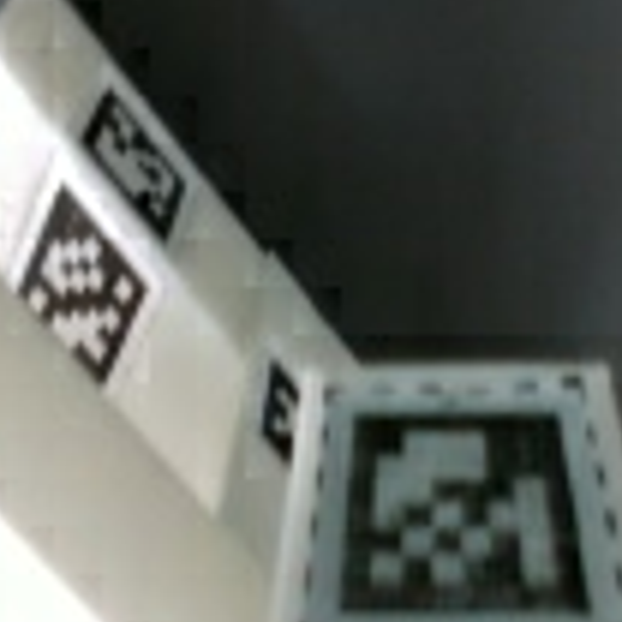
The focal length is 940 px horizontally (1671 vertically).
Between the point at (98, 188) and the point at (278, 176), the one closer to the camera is the point at (98, 188).
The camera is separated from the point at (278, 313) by 21.2 cm.
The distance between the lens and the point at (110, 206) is 19.1 cm.
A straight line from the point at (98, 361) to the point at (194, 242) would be 2.4 cm long.
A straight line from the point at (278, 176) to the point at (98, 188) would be 4.5 cm long.
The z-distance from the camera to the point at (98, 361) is 19.7 cm.
